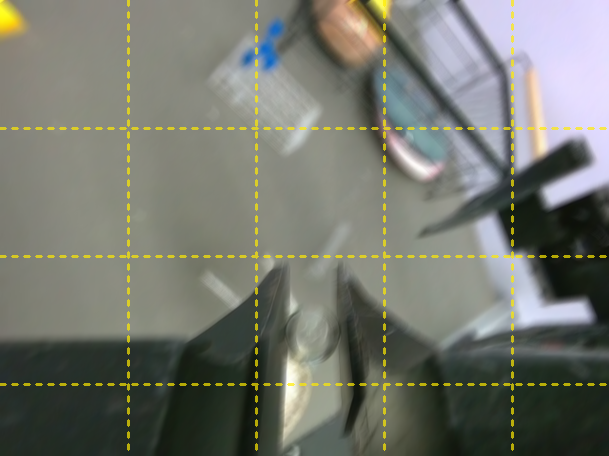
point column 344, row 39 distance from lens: 57.9 centimeters
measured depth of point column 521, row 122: 78.0 centimeters
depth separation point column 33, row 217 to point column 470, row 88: 50.8 centimeters
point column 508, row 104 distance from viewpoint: 72.5 centimeters
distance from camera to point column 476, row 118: 79.3 centimeters
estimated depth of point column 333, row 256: 53.0 centimeters
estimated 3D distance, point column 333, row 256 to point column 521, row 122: 55.3 centimeters
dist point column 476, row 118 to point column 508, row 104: 7.6 centimeters
